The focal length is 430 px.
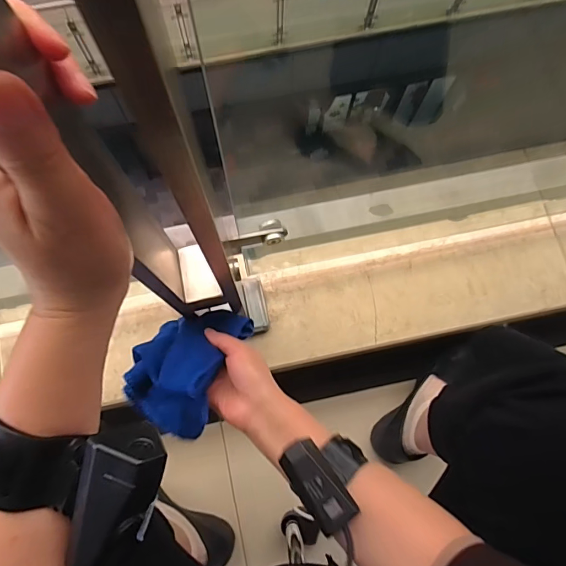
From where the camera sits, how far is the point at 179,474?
0.715 m

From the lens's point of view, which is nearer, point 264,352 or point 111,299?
point 111,299

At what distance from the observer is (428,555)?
0.319 metres

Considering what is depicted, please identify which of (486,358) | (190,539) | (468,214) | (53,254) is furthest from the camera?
(468,214)

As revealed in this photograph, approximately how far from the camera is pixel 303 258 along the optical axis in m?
0.676

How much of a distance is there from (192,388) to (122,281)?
0.213 metres

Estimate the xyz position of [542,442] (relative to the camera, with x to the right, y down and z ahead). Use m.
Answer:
(0.197, 0.121, 0.328)

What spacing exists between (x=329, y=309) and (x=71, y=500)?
493mm

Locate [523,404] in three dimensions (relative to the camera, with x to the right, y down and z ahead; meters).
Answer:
(0.188, 0.096, 0.339)

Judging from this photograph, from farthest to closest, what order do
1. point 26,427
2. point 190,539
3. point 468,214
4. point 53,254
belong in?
1. point 468,214
2. point 190,539
3. point 26,427
4. point 53,254

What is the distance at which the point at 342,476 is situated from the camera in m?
0.362

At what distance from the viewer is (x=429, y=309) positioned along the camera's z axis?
663mm

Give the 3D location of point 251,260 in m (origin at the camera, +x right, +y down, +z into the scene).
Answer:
(-0.050, -0.035, 0.673)

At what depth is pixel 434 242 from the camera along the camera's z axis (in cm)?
68.5

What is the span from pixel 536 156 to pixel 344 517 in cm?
68.1

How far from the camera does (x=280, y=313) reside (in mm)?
652

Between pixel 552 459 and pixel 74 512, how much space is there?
0.326 meters

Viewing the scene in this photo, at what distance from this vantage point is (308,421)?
40.2cm

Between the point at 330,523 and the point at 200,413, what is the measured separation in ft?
0.521

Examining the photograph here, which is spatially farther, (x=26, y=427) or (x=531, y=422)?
(x=531, y=422)

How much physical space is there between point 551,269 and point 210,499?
67.4 centimetres

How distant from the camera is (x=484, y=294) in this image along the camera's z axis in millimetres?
672
